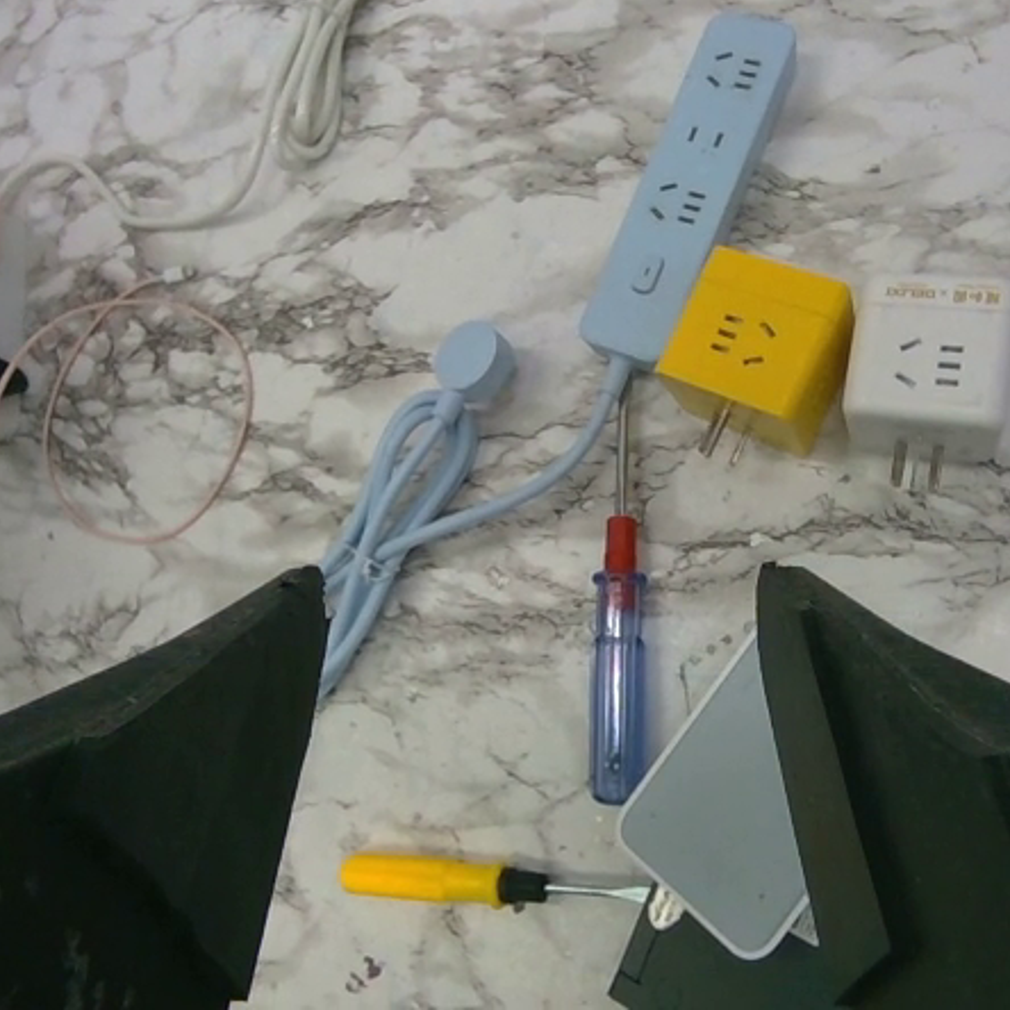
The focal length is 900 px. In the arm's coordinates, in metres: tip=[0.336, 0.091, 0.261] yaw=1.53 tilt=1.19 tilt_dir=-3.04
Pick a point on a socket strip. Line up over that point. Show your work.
Socket strip: at (738, 78)
Where the gripper would land: (773, 680)
Offset right in the picture ≈ 0.011 m, ignoring height (the point only appears left of the landing spot because of the viewpoint)
Offset up in the picture ≈ 0.271 m
Picture right, in the arm's axes = (cos(yaw), sin(yaw)) = (cos(1.53), sin(1.53)) = (0.041, 0.999)
Picture up, in the arm's axes = (-sin(yaw), cos(yaw)) = (-0.999, 0.041)
Move = offset right · picture right + offset up · picture up = 0.011 · (0.041, 0.999) + 0.271 · (-0.999, 0.041) = (-0.270, 0.022) m
Goal = tip + move = (0.336, 0.091) + (-0.270, 0.022) = (0.066, 0.113) m
Distance to move = √((-0.270)² + 0.022²) = 0.271 m
Lined up already (within 0.02 m)? 0.271 ≥ 0.02, so no
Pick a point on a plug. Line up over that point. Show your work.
Plug: at (929, 374)
Where the gripper would land: (773, 680)
Offset right in the picture ≈ 0.073 m
Offset up in the picture ≈ 0.102 m
Picture right, in the arm's axes = (cos(yaw), sin(yaw)) = (cos(1.53), sin(1.53)) = (0.041, 0.999)
Picture up, in the arm's axes = (-sin(yaw), cos(yaw)) = (-0.999, 0.041)
Move = offset right · picture right + offset up · picture up = 0.073 · (0.041, 0.999) + 0.102 · (-0.999, 0.041) = (-0.099, 0.077) m
Goal = tip + move = (0.336, 0.091) + (-0.099, 0.077) = (0.237, 0.168) m
Distance to move = √((-0.099)² + 0.077²) = 0.125 m
Lined up already (within 0.02 m)? 0.125 ≥ 0.02, so no
